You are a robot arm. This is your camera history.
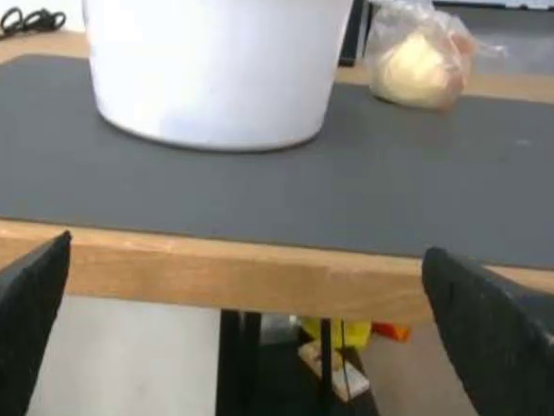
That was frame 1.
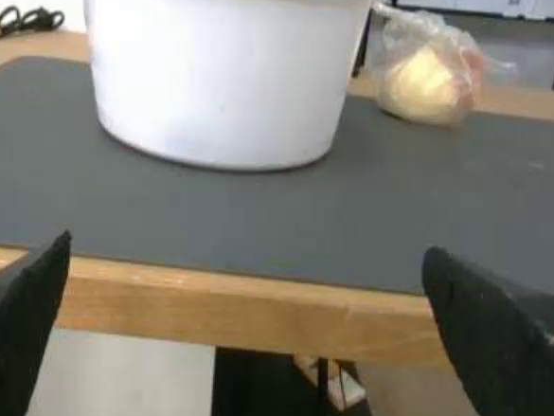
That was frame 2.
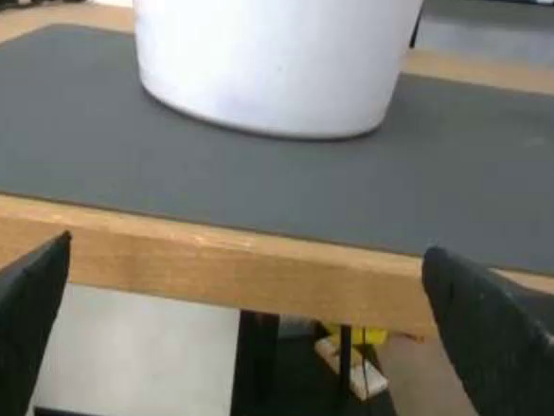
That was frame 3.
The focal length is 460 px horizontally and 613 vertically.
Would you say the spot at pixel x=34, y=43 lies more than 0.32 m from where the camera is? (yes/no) yes
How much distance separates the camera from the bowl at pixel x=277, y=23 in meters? 0.272 m
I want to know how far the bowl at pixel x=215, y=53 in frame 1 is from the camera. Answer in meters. 0.298 m
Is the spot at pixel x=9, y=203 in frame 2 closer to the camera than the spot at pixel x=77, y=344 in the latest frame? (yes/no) yes
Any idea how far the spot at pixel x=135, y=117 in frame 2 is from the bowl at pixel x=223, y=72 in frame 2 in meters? 0.066 m
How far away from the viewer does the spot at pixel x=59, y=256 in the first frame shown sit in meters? 0.118 m
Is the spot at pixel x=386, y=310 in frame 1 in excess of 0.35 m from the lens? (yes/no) no
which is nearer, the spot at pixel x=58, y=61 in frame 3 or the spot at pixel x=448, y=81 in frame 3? the spot at pixel x=58, y=61 in frame 3
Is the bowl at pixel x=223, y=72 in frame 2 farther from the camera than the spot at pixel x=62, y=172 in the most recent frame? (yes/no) yes
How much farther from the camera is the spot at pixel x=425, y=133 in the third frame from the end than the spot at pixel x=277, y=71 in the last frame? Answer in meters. 0.165 m
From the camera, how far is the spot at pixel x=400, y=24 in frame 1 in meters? 0.537 m
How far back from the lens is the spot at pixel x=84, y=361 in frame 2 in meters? 0.999 m
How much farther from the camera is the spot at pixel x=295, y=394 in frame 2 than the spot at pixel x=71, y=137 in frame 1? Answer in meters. 0.947 m
